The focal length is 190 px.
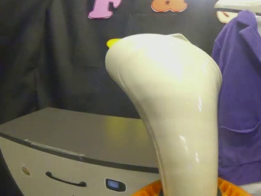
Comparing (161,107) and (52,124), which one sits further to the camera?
(52,124)

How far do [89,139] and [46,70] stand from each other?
0.849 m

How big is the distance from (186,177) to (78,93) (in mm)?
1100

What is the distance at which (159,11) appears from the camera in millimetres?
1096

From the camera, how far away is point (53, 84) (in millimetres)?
1148

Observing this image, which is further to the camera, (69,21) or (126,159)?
(69,21)

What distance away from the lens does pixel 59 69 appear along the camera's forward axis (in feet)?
3.707

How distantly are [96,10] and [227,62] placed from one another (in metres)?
0.982

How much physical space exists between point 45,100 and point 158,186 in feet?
3.835

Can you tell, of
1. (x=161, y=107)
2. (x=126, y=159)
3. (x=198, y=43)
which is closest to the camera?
(x=161, y=107)

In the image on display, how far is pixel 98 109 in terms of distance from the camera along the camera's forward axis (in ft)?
3.748

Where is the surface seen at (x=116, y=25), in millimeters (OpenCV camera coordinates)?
(-114, -505, 1125)

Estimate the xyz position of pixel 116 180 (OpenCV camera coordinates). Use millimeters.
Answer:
(-43, 208, 399)

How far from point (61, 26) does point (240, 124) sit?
1189mm

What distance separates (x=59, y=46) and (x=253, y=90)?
109.6 cm

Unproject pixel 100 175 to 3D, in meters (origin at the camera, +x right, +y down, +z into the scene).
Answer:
(-0.080, 0.197, 0.407)

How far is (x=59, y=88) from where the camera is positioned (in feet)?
3.775

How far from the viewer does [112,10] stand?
1.124m

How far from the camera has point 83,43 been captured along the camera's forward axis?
44.60 inches

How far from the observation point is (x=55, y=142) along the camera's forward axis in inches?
18.37

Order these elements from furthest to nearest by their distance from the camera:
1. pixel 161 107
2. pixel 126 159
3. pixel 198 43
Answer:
pixel 198 43
pixel 126 159
pixel 161 107

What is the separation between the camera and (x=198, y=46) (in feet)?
3.413

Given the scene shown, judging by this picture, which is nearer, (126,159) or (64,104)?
(126,159)
